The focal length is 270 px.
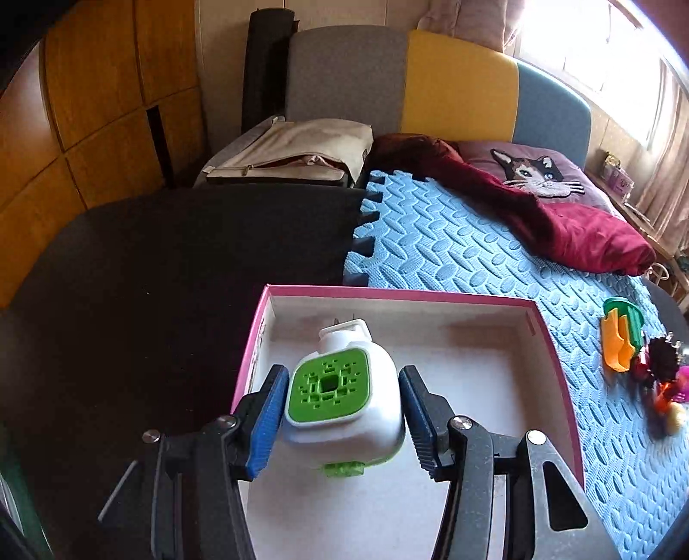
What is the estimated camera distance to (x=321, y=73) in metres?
0.58

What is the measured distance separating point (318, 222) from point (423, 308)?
0.17m

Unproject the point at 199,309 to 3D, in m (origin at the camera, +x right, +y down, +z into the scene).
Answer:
(-0.124, 0.008, 0.206)

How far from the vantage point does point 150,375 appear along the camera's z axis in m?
0.17

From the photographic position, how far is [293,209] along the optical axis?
0.29 m

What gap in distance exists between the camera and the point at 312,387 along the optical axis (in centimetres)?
10.1

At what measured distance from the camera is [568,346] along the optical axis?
0.16 meters

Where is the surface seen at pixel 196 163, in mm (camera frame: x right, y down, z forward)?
(-639, -602, 914)

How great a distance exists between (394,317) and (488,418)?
3.45 inches

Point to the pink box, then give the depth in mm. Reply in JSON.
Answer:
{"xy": [516, 359], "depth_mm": 154}

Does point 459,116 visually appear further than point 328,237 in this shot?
Yes

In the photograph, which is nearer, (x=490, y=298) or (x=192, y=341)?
(x=490, y=298)

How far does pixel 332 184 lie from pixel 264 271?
222 mm

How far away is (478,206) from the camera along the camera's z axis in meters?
0.29

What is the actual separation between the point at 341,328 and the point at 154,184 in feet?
3.32

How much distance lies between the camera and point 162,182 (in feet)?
2.52

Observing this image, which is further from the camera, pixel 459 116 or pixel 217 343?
pixel 459 116

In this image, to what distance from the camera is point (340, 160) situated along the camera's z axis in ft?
1.26
